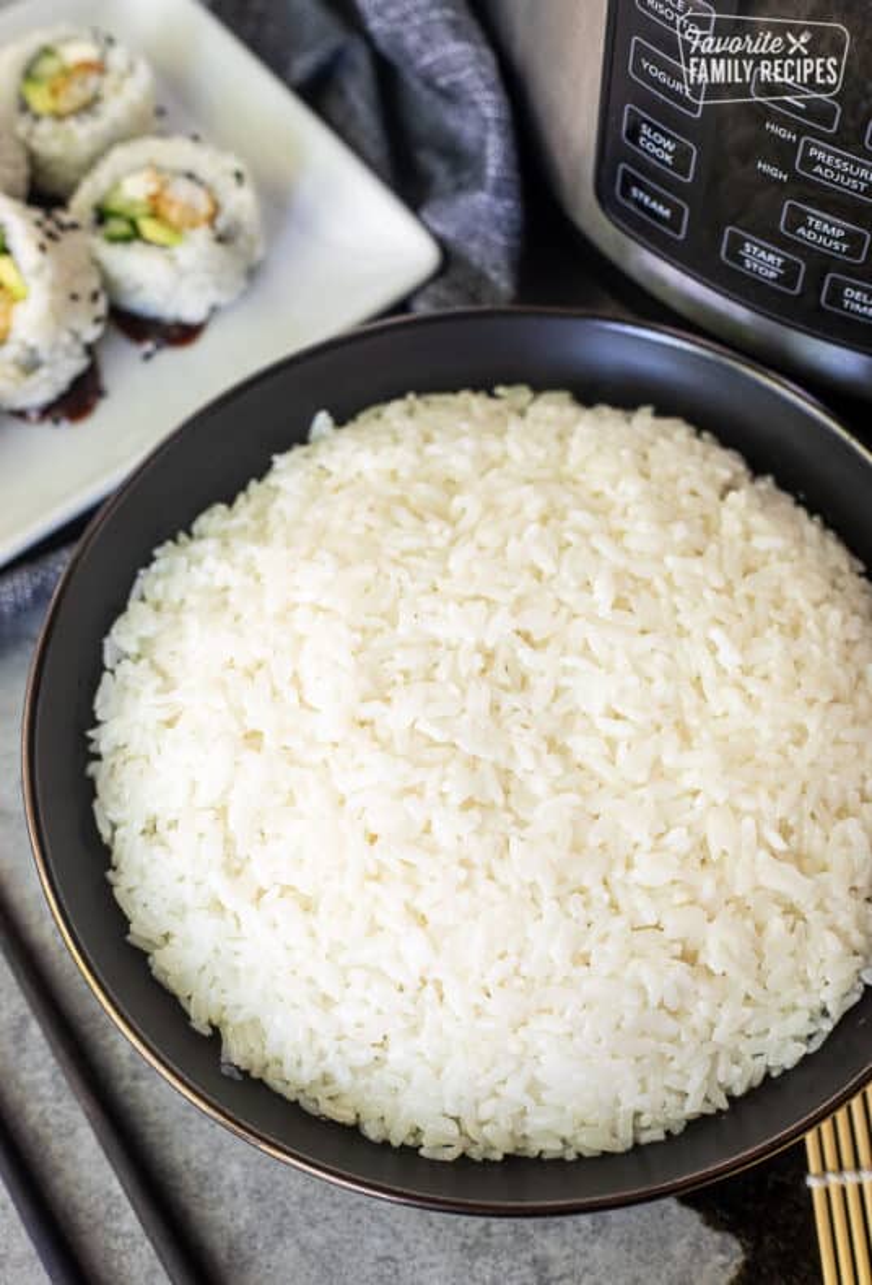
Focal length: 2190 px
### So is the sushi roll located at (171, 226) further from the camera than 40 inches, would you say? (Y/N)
N

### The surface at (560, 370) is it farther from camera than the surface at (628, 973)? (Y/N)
Y

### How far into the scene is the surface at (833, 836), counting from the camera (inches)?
17.2 inches

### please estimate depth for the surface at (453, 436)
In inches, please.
19.0 inches

